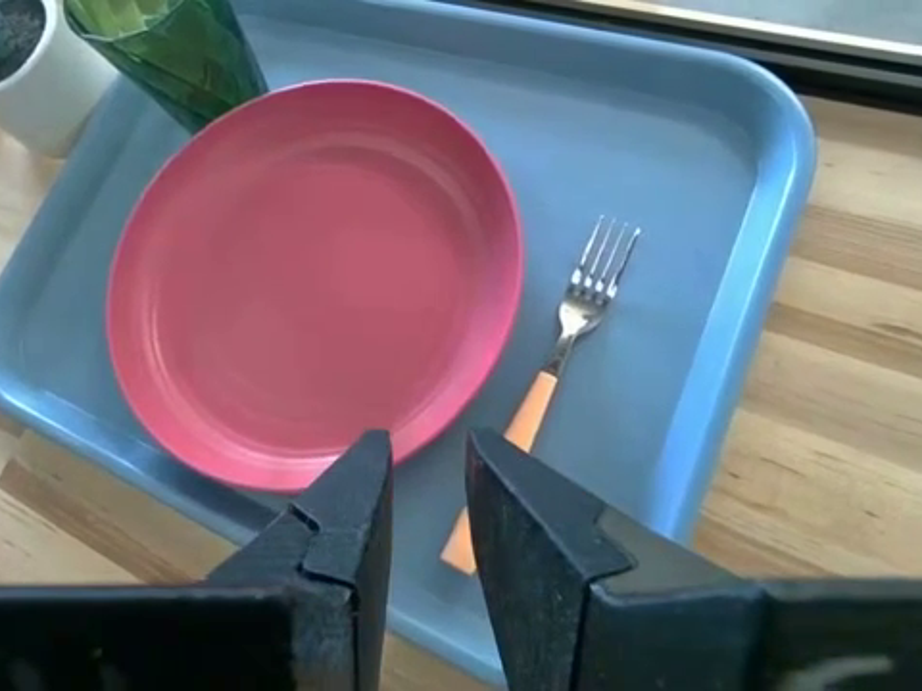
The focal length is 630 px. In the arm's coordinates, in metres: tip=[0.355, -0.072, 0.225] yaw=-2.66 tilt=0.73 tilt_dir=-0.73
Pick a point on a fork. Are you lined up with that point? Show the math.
Fork: at (565, 356)
Going straight down, the gripper lands at: (532, 519)
Error right in the picture: about 0.023 m
Error up in the picture: about 0.084 m
Picture right, in the arm's axes = (cos(yaw), sin(yaw)) = (cos(-2.66), sin(-2.66)) = (-0.886, -0.463)
Picture up, in the arm's axes = (-sin(yaw), cos(yaw)) = (0.463, -0.886)
Move = error right * picture right + error up * picture up = 0.023 * (-0.886, -0.463) + 0.084 * (0.463, -0.886) = (0.019, -0.085) m
New position = tip + move = (0.355, -0.072) + (0.019, -0.085) = (0.374, -0.157) m
Distance to move = sqrt(0.019^2 + (-0.085)^2) = 0.087 m
Lined up (within 0.02 m)? 0.087 >= 0.02, so no
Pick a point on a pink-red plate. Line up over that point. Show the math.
Pink-red plate: at (315, 279)
Going straight down, the gripper lands at: (532, 519)
Error right in the picture: about -0.119 m
Error up in the picture: about 0.143 m
Picture right, in the arm's axes = (cos(yaw), sin(yaw)) = (cos(-2.66), sin(-2.66)) = (-0.886, -0.463)
Picture up, in the arm's axes = (-sin(yaw), cos(yaw)) = (0.463, -0.886)
Move = error right * picture right + error up * picture up = -0.119 * (-0.886, -0.463) + 0.143 * (0.463, -0.886) = (0.172, -0.072) m
New position = tip + move = (0.355, -0.072) + (0.172, -0.072) = (0.527, -0.144) m
Distance to move = sqrt(0.172^2 + (-0.072)^2) = 0.186 m
Lined up to begin with (within 0.02 m)? 0.186 >= 0.02, so no
